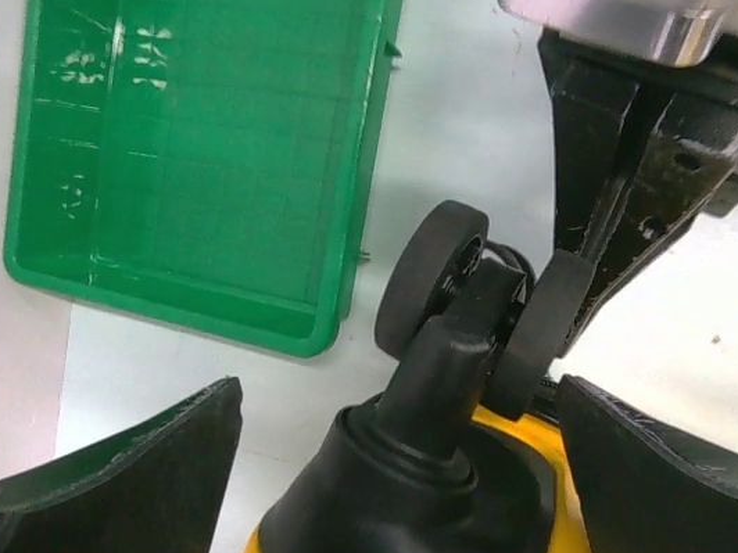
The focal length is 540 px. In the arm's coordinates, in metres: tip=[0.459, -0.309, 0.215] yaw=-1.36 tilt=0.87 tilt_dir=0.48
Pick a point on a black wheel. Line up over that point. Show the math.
Black wheel: at (443, 254)
Where the gripper would land: (403, 368)
Offset right in the picture ≈ 0.010 m
Offset up in the picture ≈ 0.032 m
Picture right, in the arm's axes = (cos(yaw), sin(yaw)) = (cos(-1.36), sin(-1.36)) = (0.209, -0.978)
Picture up, in the arm's axes = (-sin(yaw), cos(yaw)) = (0.978, 0.209)
Move = offset right × picture right + offset up × picture up = 0.010 × (0.209, -0.978) + 0.032 × (0.978, 0.209) = (0.033, -0.003) m
Goal = tip + move = (0.459, -0.309) + (0.033, -0.003) = (0.492, -0.312) m
Length of the move = √(0.033² + (-0.003)²) = 0.033 m
Lined up before moving (within 0.02 m)? 0.033 ≥ 0.02, so no
